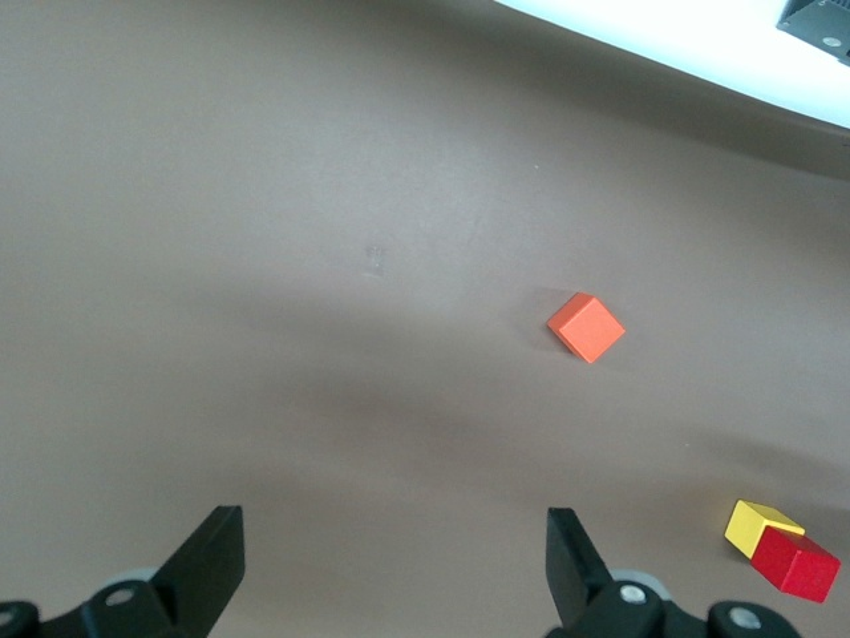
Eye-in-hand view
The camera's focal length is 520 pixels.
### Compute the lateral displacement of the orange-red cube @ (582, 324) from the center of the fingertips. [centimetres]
right: 16.4cm

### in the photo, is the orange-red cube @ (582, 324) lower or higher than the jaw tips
higher

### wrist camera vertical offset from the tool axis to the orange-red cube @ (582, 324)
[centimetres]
up: 3.1cm

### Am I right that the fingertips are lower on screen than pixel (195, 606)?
no

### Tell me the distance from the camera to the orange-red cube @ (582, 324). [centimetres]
51.8cm

